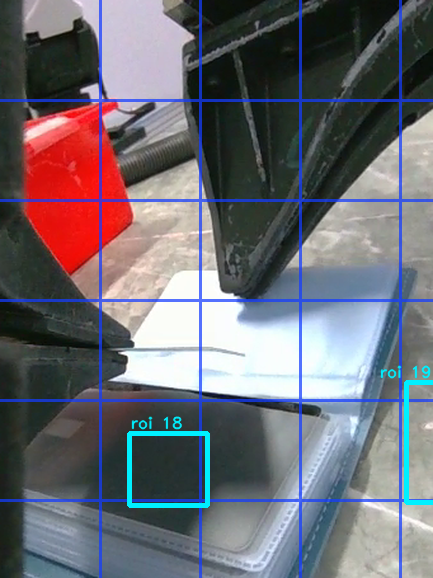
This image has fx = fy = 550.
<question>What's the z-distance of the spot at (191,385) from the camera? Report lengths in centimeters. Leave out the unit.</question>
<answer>18.6</answer>
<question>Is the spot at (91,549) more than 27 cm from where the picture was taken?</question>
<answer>no</answer>
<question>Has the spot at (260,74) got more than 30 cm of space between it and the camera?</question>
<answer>no</answer>
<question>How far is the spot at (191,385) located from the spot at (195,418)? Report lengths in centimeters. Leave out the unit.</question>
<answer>3.0</answer>
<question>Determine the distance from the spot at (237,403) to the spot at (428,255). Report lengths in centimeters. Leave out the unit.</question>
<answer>13.5</answer>
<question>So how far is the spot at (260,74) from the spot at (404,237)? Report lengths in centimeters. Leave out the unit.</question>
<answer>11.3</answer>
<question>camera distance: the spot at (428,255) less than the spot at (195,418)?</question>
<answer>no</answer>
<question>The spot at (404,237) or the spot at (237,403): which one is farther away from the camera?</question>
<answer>spot at (404,237)</answer>
